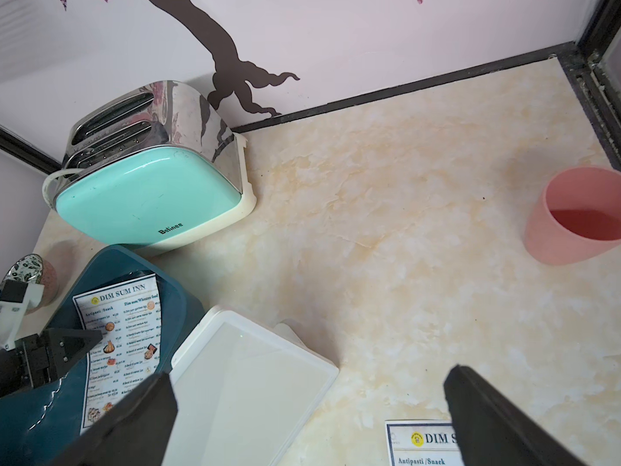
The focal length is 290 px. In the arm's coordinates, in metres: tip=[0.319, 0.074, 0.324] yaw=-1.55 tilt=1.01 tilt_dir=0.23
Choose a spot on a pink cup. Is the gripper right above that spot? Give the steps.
Pink cup: pixel (590, 212)
Spot straight below the gripper: (390, 396)
Offset right in the picture: about 0.231 m
Offset up in the picture: about 0.159 m
Picture right, in the arm's axes = (cos(yaw), sin(yaw)) = (cos(-1.55), sin(-1.55)) = (0.021, -1.000)
Picture up, in the arm's axes = (-sin(yaw), cos(yaw)) = (1.000, 0.021)
Move = offset right * picture right + offset up * picture up = 0.231 * (0.021, -1.000) + 0.159 * (1.000, 0.021) = (0.164, -0.228) m
Target = tip + move = (0.319, 0.074) + (0.164, -0.228) = (0.483, -0.154) m
Distance to move = sqrt(0.164^2 + (-0.228)^2) = 0.281 m
Lined up (within 0.02 m)? 0.281 >= 0.02, so no
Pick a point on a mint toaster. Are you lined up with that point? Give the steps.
Mint toaster: pixel (152, 187)
Spot straight below the gripper: (390, 396)
Offset right in the picture: about -0.290 m
Offset up in the picture: about 0.239 m
Picture right, in the arm's axes = (cos(yaw), sin(yaw)) = (cos(-1.55), sin(-1.55)) = (0.021, -1.000)
Picture up, in the arm's axes = (-sin(yaw), cos(yaw)) = (1.000, 0.021)
Move = offset right * picture right + offset up * picture up = -0.290 * (0.021, -1.000) + 0.239 * (1.000, 0.021) = (0.233, 0.295) m
Target = tip + move = (0.319, 0.074) + (0.233, 0.295) = (0.552, 0.369) m
Distance to move = sqrt(0.233^2 + 0.295^2) = 0.376 m
Lined up (within 0.02 m)? 0.376 >= 0.02, so no
